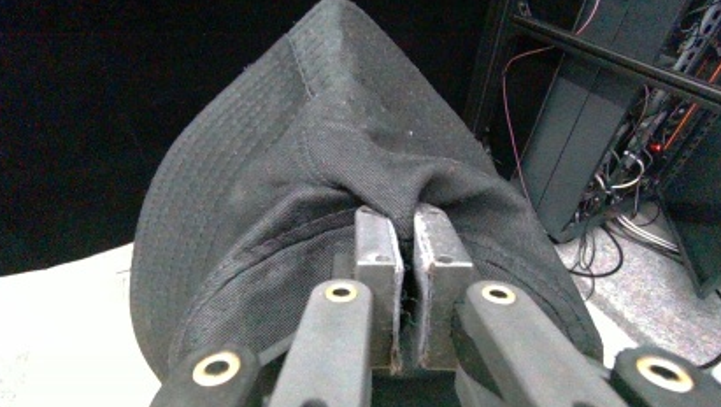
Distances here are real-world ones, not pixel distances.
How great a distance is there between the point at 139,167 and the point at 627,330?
5.139 ft

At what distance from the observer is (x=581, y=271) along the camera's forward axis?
1.414m

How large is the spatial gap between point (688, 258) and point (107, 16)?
72.71 inches

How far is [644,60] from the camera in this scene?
930mm

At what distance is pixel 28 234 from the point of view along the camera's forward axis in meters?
0.978

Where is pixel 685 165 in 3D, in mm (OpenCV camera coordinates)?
(1267, -147, 1481)

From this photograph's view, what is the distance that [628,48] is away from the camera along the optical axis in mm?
1029

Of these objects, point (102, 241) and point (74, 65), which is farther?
point (102, 241)

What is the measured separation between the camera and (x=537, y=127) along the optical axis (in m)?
1.348

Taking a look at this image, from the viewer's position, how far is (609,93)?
3.664 feet

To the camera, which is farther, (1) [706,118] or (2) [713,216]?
(1) [706,118]

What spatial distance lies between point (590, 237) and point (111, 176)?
5.573 feet

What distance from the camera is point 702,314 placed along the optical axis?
1291 millimetres

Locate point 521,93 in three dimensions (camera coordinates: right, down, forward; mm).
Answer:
(570, -388, 1344)

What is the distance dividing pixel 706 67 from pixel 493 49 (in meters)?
0.788

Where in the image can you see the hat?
(339, 125)

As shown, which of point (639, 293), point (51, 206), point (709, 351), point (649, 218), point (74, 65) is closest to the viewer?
point (74, 65)

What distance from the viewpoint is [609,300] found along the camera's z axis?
1.322m
